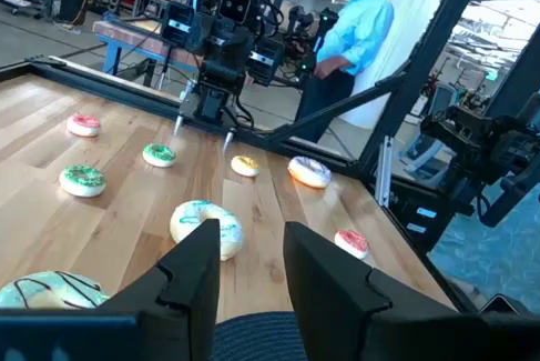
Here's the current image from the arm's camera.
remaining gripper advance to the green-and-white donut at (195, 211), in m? Approx. 0.265 metres
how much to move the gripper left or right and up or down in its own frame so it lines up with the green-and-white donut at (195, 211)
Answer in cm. Left: 4.5 centimetres and down: 11.7 centimetres
